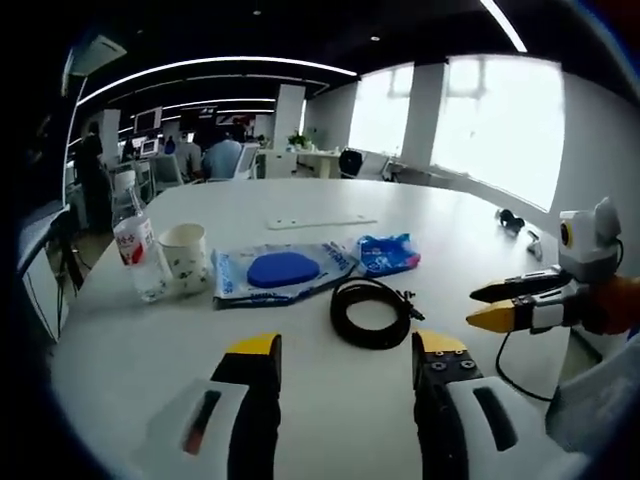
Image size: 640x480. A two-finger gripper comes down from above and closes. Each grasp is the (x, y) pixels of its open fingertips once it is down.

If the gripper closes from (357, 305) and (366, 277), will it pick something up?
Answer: Yes

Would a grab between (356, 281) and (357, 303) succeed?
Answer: Yes

